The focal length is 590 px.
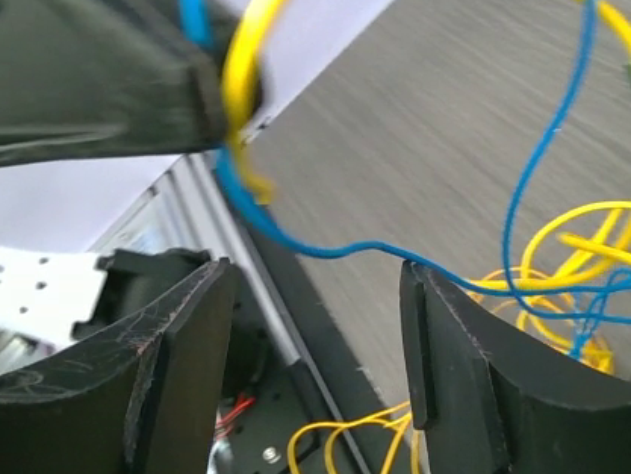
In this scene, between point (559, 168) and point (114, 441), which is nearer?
point (114, 441)

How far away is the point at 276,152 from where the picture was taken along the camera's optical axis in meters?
0.602

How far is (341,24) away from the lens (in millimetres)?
669

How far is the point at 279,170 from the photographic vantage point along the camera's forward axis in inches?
23.06

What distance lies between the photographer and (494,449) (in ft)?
0.248

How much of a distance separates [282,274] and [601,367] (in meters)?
0.272

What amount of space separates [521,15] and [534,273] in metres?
0.237

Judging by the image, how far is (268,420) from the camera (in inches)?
17.44

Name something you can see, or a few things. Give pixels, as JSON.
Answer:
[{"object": "blue cable", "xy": [341, 250]}]

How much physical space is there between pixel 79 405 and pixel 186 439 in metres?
0.048

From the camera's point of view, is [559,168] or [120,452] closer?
[120,452]

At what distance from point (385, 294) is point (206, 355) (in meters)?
0.329

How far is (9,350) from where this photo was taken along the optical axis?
2.222 ft

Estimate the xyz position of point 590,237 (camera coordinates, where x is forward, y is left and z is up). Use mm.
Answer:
(366, -172, 0)

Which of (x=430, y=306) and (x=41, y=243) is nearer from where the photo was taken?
(x=430, y=306)

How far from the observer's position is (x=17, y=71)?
0.281 ft

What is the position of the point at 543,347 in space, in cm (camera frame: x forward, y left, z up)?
(9.2, -3.5, -1.7)

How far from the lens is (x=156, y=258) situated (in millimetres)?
404
